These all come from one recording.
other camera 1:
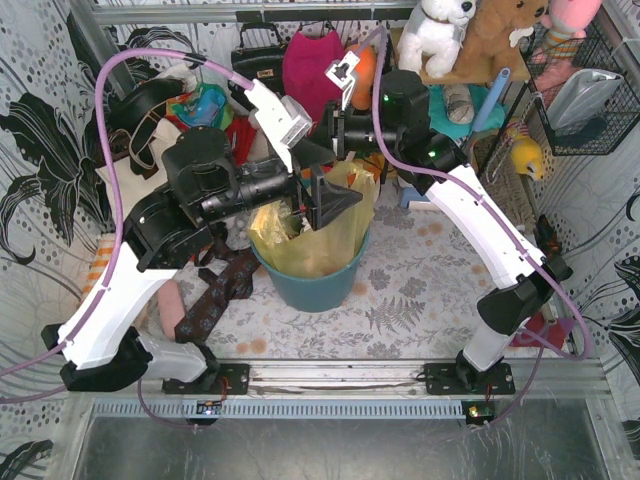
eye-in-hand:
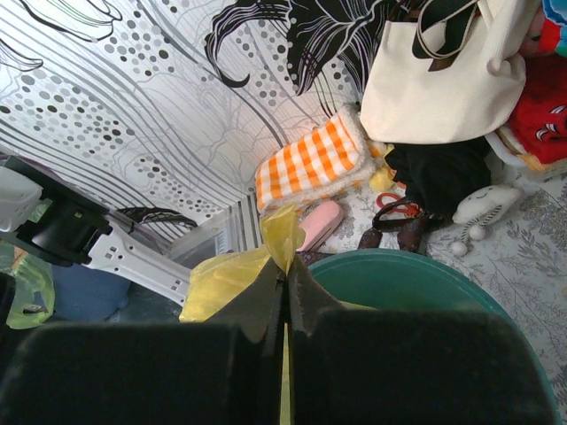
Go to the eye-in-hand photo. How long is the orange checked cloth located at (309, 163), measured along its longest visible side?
approximately 26.0 cm

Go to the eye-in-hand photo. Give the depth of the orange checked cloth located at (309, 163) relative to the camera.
approximately 70.8 cm

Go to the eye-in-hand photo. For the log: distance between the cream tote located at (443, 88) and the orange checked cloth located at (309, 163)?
approximately 27.9 cm

